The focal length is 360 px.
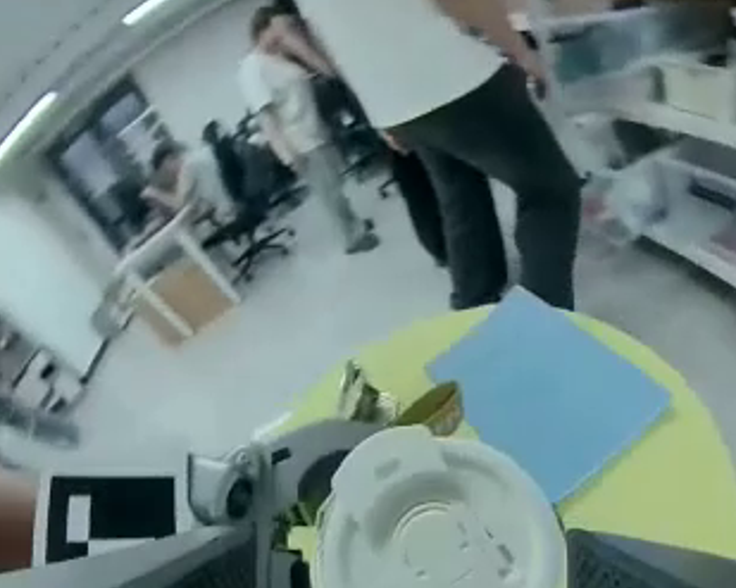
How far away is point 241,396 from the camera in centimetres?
183.6

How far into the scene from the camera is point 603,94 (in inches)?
39.40

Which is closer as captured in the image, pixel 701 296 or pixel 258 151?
pixel 701 296

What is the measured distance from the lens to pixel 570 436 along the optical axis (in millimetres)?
265

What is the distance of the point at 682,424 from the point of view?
0.23 metres

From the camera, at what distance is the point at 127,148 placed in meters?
4.57

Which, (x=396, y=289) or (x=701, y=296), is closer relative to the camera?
(x=701, y=296)

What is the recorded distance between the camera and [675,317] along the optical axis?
3.174 feet

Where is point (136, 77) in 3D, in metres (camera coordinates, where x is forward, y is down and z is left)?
(4.149, -2.899, 3.008)

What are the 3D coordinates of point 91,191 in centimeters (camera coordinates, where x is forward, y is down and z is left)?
(469.8, -161.0, 399.9)

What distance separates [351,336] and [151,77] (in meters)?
4.77

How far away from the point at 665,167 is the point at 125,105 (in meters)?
5.78

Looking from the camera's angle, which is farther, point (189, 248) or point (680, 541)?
point (189, 248)

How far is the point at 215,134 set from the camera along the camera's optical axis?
8.786 ft

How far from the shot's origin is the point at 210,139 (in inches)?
104.32

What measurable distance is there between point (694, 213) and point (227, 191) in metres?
2.88

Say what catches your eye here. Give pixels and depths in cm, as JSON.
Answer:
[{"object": "round white lid", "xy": [429, 553], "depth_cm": 8.9}]

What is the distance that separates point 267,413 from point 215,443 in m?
0.34
